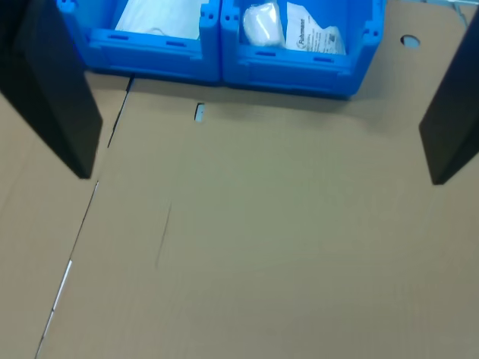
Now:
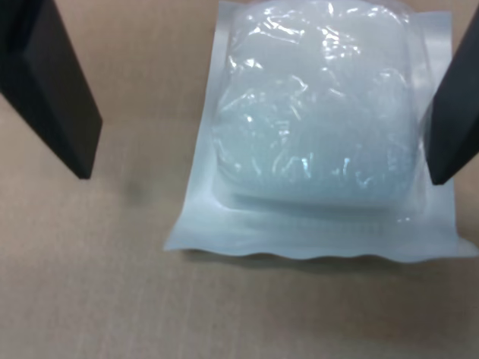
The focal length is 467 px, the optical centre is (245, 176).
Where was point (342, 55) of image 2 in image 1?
out of view
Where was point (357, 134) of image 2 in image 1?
out of view
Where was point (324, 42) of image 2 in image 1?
out of view
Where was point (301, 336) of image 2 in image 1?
out of view
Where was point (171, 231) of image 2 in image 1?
out of view
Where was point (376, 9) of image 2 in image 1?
out of view
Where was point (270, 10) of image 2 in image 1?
out of view
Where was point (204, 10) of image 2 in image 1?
out of view
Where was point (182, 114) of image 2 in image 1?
out of view
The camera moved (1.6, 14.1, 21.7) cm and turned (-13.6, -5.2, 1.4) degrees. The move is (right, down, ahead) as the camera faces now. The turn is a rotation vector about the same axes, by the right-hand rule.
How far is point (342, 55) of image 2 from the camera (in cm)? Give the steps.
In image 1: out of view, so can't triangulate
Depth ≈ 11.3 cm
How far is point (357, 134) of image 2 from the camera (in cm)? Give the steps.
In image 1: out of view, so can't triangulate
Depth ≈ 10.9 cm
